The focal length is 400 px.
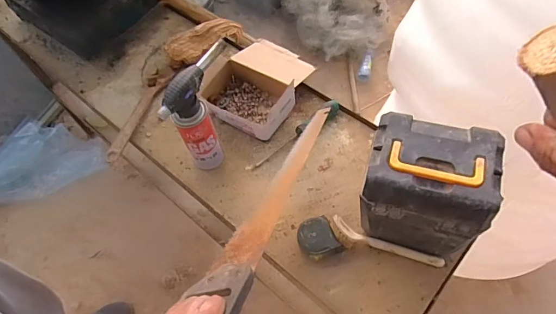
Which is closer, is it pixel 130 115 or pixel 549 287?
pixel 130 115

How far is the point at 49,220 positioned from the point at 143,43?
94.8 cm

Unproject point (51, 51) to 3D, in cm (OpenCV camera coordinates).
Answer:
(-60.8, -28.3, 107.0)

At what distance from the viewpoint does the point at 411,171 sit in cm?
53.8

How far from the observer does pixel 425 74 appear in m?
0.763

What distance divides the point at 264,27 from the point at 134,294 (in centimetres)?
157.2

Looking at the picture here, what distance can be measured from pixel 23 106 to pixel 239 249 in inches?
68.36

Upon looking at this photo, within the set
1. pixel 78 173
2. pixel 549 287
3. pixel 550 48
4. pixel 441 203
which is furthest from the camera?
pixel 78 173

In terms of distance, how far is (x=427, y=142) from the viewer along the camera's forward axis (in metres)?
0.557

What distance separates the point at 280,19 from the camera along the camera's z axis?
7.080ft

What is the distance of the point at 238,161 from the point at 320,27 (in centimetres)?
119.0

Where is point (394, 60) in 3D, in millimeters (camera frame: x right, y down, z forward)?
(238, -196, 816)

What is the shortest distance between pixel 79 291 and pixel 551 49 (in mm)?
1630

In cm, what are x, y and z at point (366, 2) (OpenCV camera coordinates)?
(43.1, -75.5, 195.5)

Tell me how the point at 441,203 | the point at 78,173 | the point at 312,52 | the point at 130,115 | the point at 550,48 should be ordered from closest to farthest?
the point at 550,48 < the point at 441,203 < the point at 130,115 < the point at 78,173 < the point at 312,52

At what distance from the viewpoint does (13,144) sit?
5.542 feet

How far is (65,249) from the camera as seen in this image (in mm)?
1539

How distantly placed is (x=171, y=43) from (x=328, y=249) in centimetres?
61.5

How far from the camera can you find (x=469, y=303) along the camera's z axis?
1.332 meters

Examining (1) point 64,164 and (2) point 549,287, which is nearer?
(2) point 549,287

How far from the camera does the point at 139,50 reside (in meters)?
1.049

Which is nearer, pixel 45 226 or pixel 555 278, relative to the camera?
pixel 555 278

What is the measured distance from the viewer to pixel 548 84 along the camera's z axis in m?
0.205
